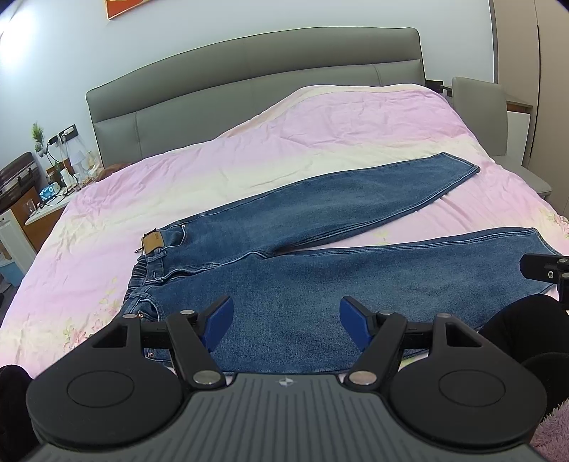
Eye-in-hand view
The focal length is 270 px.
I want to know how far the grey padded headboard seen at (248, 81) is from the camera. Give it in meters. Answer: 1.155m
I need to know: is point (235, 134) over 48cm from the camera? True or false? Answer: true
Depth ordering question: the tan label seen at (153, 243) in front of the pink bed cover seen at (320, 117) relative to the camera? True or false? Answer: true
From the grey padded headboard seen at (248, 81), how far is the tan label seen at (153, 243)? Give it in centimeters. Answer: 98.2cm
